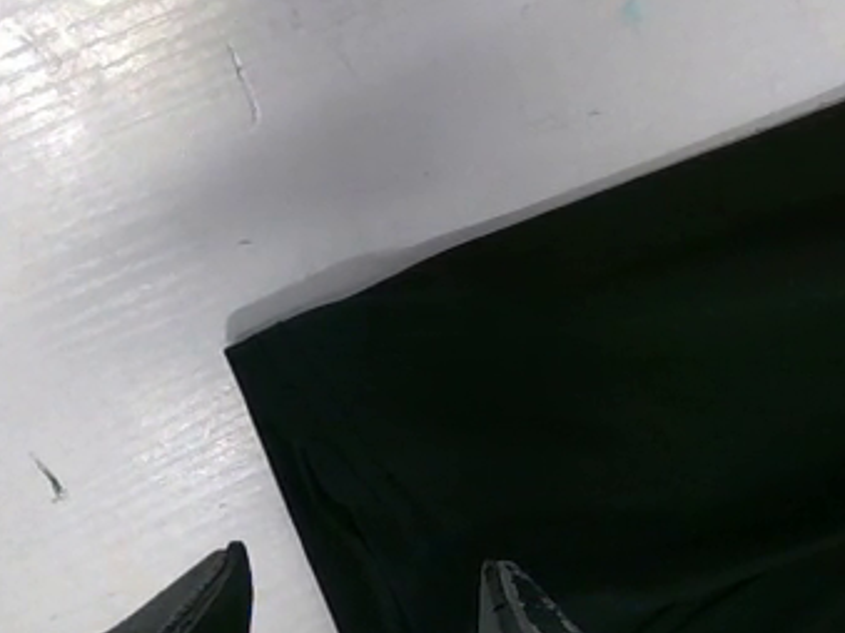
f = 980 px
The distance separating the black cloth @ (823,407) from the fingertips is 6.4 in.
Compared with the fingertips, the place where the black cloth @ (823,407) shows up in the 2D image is higher.
